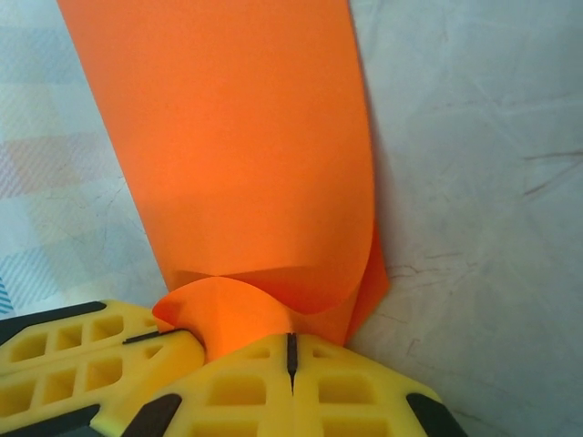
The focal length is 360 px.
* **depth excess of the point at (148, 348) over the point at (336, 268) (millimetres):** 40
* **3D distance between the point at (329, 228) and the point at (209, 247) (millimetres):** 46
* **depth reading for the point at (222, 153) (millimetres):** 91
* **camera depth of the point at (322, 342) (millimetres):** 84
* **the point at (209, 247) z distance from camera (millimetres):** 109
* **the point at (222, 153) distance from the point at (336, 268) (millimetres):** 40
